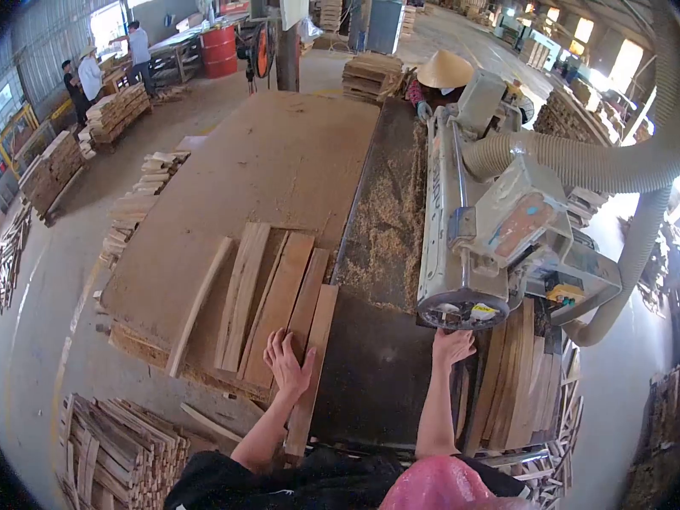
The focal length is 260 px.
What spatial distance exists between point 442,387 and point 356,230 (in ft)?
1.772

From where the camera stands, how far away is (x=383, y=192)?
92.7 cm

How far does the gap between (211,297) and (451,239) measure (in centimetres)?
67.6

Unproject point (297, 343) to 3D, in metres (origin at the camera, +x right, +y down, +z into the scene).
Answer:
(-0.109, 0.228, 0.639)

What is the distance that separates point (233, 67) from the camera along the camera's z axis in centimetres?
286.5

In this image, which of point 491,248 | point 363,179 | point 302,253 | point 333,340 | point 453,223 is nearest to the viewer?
point 491,248

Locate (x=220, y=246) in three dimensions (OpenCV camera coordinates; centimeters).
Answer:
(-38.7, -2.4, 78.5)

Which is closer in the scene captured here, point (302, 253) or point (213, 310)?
point (213, 310)

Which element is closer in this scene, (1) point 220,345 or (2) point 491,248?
(2) point 491,248

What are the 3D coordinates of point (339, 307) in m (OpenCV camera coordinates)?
(0.000, 0.146, 0.720)

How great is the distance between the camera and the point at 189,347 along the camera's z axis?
0.621 metres

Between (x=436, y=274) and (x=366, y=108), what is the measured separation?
1.117 m

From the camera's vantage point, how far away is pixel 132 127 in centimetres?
199.7

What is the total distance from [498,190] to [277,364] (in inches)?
25.40

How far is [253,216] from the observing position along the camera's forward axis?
86.2 centimetres

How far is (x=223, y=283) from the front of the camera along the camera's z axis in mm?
719

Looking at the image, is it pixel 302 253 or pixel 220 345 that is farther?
pixel 302 253

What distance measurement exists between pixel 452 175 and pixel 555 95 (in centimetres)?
185.3

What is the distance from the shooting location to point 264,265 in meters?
0.760

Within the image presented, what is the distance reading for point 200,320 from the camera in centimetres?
66.2

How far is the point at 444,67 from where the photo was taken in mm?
1133

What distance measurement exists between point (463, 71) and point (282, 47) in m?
1.160

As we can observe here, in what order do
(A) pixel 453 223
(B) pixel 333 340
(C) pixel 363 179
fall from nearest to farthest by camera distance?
(A) pixel 453 223, (B) pixel 333 340, (C) pixel 363 179
